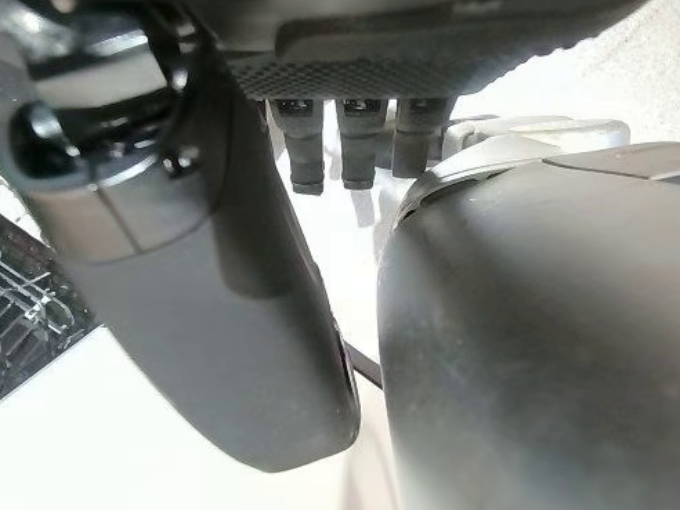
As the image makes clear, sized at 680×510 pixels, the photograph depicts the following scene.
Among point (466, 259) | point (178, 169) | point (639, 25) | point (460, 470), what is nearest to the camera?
point (178, 169)

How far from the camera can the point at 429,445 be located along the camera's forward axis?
0.07m

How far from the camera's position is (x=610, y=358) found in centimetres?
6.1

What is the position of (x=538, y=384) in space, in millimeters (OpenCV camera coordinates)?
(30, 20, 64)

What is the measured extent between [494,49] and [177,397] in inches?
2.66

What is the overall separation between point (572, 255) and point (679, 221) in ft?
0.06

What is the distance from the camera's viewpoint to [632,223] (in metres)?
0.08

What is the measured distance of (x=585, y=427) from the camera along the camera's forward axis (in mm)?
56

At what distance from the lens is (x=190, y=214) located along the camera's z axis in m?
0.05

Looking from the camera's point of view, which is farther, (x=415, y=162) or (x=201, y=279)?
(x=415, y=162)

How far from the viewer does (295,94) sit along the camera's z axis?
0.08m

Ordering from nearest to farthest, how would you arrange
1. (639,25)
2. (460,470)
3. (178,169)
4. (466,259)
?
1. (178,169)
2. (460,470)
3. (466,259)
4. (639,25)

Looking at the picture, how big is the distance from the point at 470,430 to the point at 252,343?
0.04m

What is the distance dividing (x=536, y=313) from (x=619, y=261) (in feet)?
0.05

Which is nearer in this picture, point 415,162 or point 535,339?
point 535,339

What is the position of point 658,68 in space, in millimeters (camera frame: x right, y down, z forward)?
(529, -310, 718)

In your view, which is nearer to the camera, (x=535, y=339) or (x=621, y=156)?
(x=535, y=339)

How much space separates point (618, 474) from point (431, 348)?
0.04 m

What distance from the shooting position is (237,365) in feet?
0.20

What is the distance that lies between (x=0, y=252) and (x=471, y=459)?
0.78 metres

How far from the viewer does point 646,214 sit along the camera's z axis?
8.2 centimetres

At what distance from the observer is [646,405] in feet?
0.18

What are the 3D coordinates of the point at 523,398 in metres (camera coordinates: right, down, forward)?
(0.028, 0.022, 0.064)
